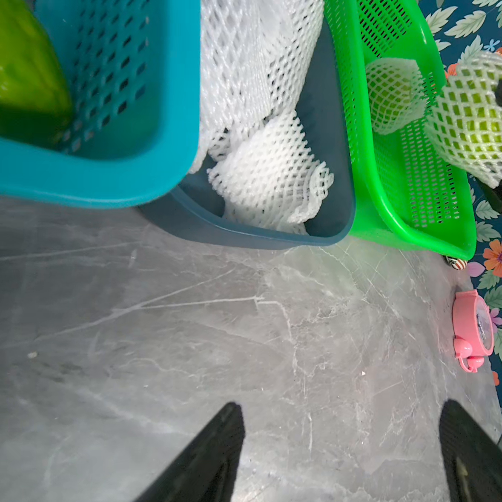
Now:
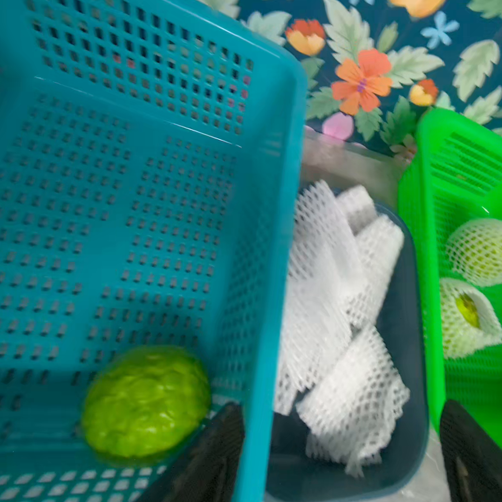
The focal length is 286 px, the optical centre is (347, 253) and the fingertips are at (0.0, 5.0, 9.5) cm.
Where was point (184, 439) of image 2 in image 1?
[53, 112]
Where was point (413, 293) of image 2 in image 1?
[334, 87]
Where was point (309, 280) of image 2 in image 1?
[228, 2]
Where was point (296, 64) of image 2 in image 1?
out of view
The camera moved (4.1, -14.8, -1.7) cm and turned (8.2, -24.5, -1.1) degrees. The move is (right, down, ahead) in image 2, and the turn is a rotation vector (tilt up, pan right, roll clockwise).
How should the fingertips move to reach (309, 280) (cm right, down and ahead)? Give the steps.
Match in image 1: (228, 2)
Lens distortion: small
Without the rotation = (228, 2) rotated by (-8.2, 24.5, 1.1) degrees = (365, 80)
Parallax in y = 80 − 280 = -200 px
Pixels from centre = 80 − 253 = -173 px
Depth = (focal length × move down − pixels from centre × move ahead) ÷ parallax = (286 × (-14.8) − (-173) × (-1.7)) ÷ (-200) = (-4232.8 − 294.1) ÷ (-200) = -4526.9 ÷ (-200) = 22.6 cm
Right of the camera = (x − centre x) × depth ÷ focal length = (309 − 347) × 22.6 ÷ 286 = -3.0 cm
Down from the camera = (y − centre y) × depth ÷ focal length = (280 − 253) × 22.6 ÷ 286 = 2.1 cm
From the fingertips = (right, down, depth) − fingertips = (-3.0, 2.1, 22.6) − (0.0, 5.0, 9.5) = (-3.0, -2.9, 13.1) cm
Between the fingers? no
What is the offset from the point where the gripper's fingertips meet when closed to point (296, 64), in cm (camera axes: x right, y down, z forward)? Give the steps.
Match in image 1: out of view, so can't triangulate
Estimated depth ≈ 25.5 cm
Right of the camera ≈ -4.5 cm
Down from the camera ≈ -15.9 cm
From the fingertips = (right, down, depth) − fingertips = (-4.5, -15.9, 25.5) − (0.0, 5.0, 9.5) = (-4.5, -20.9, 16.0) cm
Between the fingers? no
